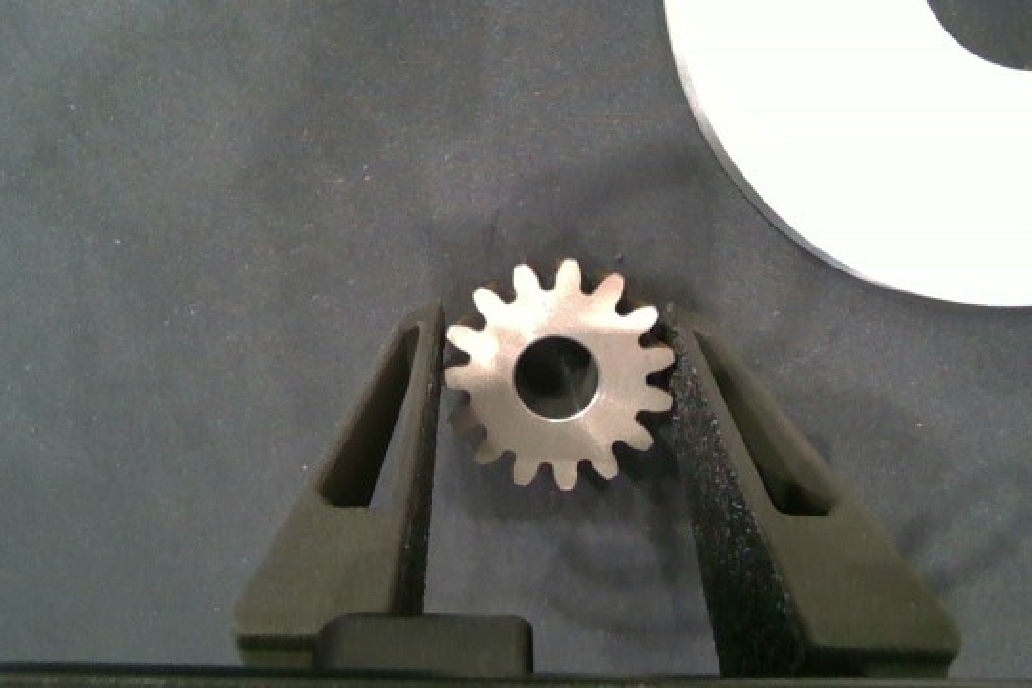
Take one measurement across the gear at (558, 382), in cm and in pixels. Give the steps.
Real size ~ 4.2 cm
Endpoints: (555, 476), (564, 260)
Size in the image = sqrt((564 - 555)**2 + (476 - 260)**2) = 216 px
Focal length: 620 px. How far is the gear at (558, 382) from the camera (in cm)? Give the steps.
Depth = focal length * real size / size in the image = 620 * 4.2 / 216 = 12.1 cm
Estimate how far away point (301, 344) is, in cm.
13.8
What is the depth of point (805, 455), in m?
0.085
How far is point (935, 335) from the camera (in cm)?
13.2
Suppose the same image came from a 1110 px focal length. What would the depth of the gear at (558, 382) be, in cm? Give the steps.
Depth = focal length * real size / size in the image = 1110 * 4.2 / 216 = 21.6 cm
